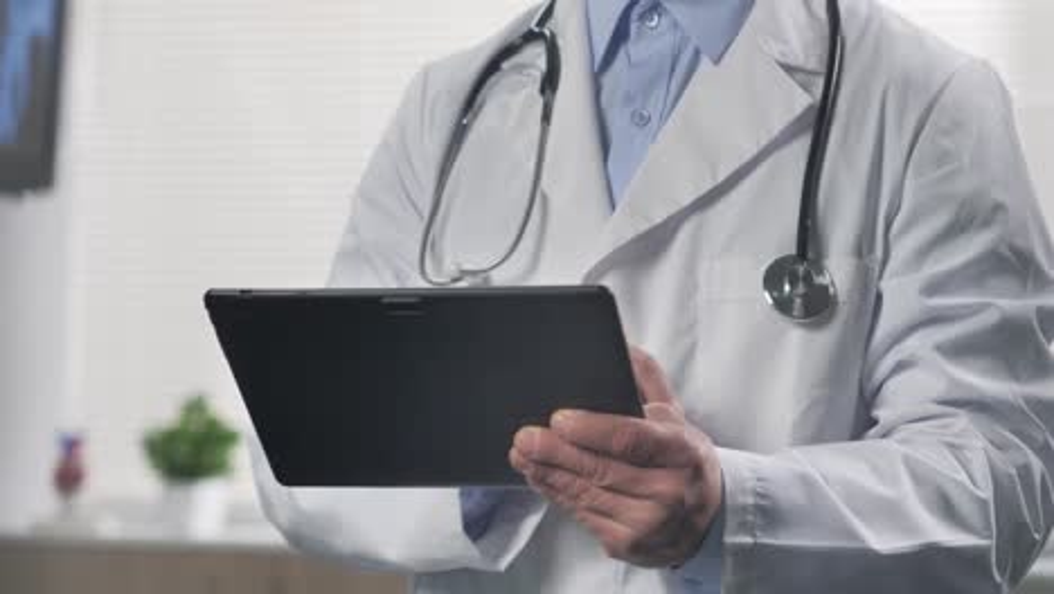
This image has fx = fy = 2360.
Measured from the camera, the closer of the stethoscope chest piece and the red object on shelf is the stethoscope chest piece.
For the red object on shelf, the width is 0.04 m.
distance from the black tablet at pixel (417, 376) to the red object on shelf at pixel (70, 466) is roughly 1.65 m
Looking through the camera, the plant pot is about 2.91 m away.
